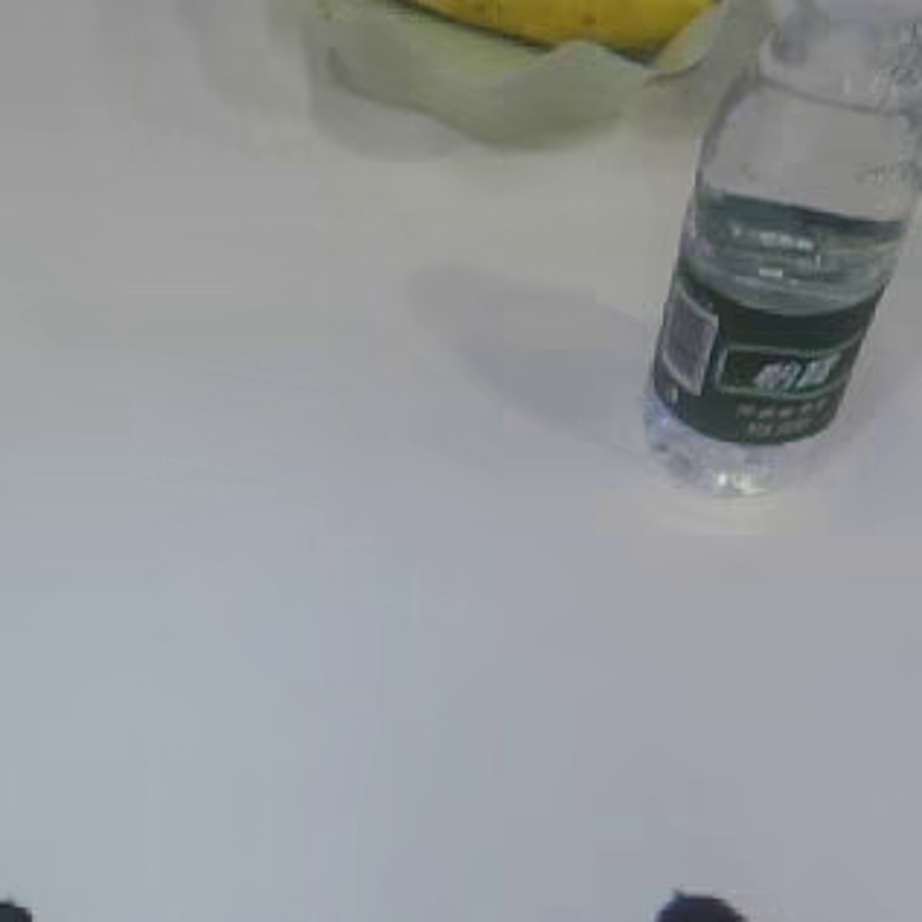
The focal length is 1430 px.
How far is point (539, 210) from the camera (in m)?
0.532
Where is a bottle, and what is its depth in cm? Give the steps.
Position in the image: (818, 143)
Edge pixels: (692, 205), (898, 256)
Span in the image = sqrt((898 - 692)^2 + (256 - 205)^2) = 212 px
Physical span: about 5.5 cm
Distance from the camera = focal length * physical span / span in the image = 1430 * 5.5 / 212 = 37.1 cm
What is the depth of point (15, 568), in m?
0.438
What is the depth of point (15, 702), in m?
0.410
